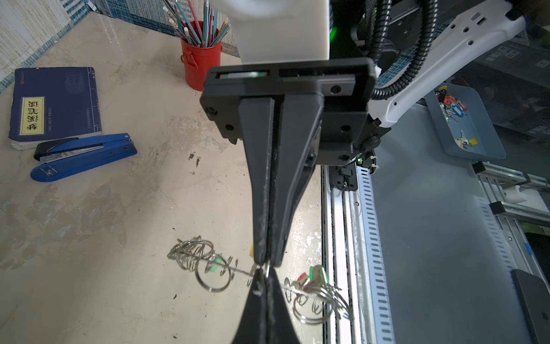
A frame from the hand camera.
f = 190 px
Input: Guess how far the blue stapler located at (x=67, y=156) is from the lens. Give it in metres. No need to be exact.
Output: 0.35 m
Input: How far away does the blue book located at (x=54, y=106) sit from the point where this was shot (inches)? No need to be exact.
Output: 16 in
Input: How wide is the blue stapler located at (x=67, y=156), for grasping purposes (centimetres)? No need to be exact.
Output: 6 cm
